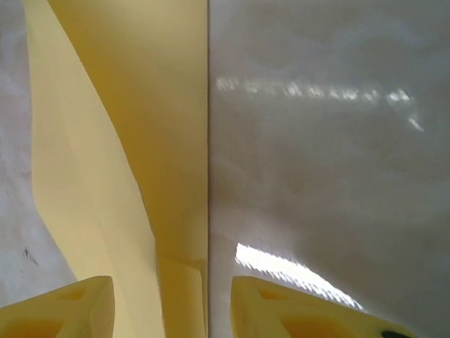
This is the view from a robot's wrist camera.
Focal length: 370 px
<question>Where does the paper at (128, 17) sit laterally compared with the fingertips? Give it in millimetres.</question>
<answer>Left: 15 mm.</answer>
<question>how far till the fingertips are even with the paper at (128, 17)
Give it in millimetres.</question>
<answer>Around 65 mm.</answer>
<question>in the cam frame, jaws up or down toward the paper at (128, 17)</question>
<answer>Up.</answer>
